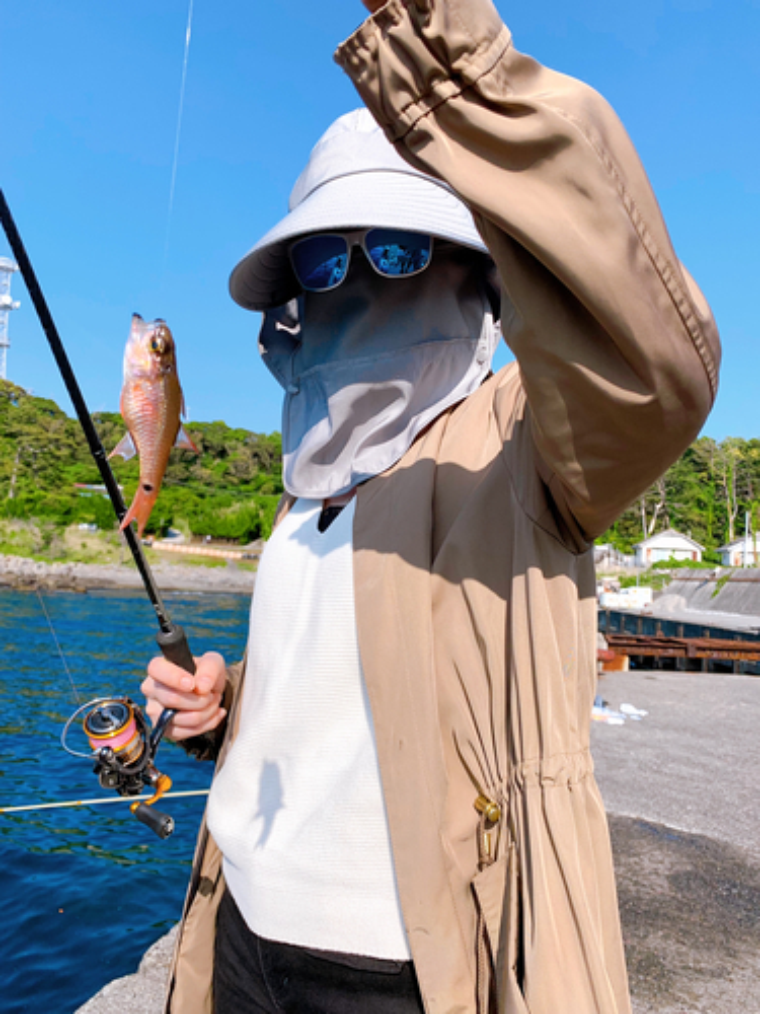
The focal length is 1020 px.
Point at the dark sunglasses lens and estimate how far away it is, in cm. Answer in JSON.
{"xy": [398, 252], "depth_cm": 94.8}
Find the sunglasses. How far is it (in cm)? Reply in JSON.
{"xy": [375, 246], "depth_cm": 95.2}
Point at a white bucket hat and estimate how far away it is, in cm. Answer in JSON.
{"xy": [349, 203], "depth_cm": 93.3}
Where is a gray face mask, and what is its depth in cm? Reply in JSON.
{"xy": [375, 366], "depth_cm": 94.6}
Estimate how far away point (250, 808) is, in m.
0.895
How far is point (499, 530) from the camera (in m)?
0.784
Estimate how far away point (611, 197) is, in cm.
61.7
